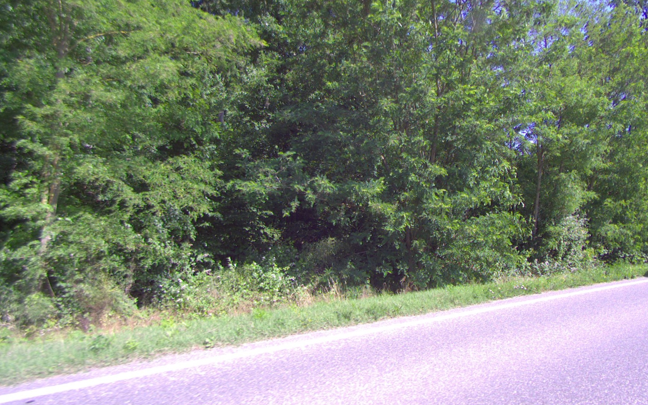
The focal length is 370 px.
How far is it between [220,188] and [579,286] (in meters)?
9.26

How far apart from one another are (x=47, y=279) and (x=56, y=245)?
1.72m

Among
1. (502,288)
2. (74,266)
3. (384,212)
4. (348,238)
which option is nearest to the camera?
(502,288)

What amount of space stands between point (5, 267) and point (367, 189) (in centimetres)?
762

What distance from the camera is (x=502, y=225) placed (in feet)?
29.7

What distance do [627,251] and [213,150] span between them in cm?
1777

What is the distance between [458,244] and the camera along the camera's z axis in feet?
31.7

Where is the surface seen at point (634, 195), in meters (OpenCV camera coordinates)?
(14.15, -0.32, 16.23)

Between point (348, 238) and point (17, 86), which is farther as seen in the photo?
point (348, 238)

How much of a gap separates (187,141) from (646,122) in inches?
681

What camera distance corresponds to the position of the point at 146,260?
8035 mm

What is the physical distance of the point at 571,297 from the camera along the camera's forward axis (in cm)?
658

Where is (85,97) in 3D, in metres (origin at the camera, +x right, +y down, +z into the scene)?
(-4.82, -2.04, 7.63)

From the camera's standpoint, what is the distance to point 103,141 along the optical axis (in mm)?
7259

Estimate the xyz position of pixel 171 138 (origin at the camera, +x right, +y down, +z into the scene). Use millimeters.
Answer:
(-3901, -1567, 9496)

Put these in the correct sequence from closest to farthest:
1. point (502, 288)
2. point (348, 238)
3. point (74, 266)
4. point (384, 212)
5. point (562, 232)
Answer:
point (502, 288), point (74, 266), point (384, 212), point (348, 238), point (562, 232)

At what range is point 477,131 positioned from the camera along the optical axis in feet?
29.1

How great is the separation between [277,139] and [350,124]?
14.0ft

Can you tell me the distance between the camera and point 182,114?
336 inches

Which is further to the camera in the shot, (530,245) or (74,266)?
(530,245)

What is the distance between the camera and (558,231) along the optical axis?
12891 mm

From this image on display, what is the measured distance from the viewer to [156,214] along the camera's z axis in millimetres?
9205

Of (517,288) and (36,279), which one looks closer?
(517,288)
